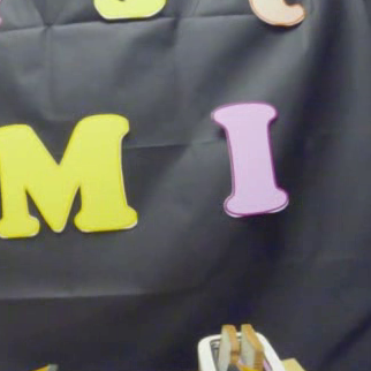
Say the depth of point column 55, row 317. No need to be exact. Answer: 31 inches.
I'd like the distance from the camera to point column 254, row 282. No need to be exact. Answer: 34 inches.
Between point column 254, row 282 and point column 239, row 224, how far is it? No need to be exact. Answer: 7 inches.
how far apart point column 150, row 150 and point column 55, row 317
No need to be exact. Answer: 20 inches.
